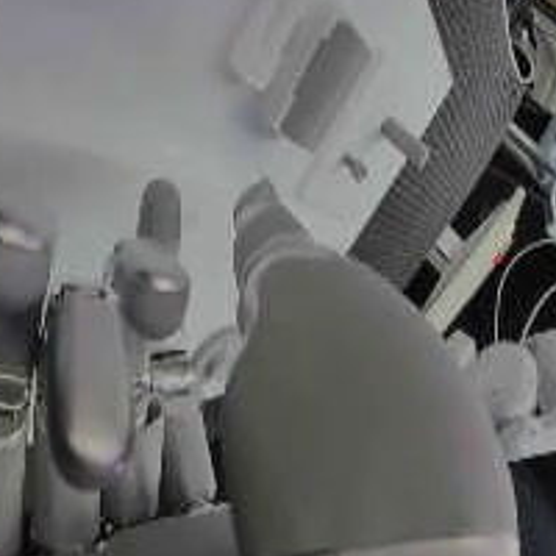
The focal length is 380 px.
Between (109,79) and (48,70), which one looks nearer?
(48,70)

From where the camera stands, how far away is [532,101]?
5.491 feet

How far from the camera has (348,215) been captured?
373 millimetres

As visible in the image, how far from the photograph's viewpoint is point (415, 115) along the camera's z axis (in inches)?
13.84

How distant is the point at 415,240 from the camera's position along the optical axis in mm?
621

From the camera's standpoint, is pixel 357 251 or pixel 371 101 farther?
pixel 357 251

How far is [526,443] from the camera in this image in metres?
0.347

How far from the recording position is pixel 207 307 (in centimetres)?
28.9

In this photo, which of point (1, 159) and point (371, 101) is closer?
point (1, 159)

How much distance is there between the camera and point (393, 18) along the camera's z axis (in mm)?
242

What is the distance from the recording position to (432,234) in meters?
0.677

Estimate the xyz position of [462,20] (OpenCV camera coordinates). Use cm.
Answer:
(18.6, -19.8, 31.5)

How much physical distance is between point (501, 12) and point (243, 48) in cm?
37.1

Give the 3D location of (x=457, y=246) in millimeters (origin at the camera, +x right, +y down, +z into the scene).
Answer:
(675, -98, 1332)

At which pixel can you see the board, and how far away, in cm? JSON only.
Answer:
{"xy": [145, 45], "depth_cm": 14.2}

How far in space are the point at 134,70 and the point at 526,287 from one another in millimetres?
2645

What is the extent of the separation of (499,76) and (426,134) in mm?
182

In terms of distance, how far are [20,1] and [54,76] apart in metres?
0.029
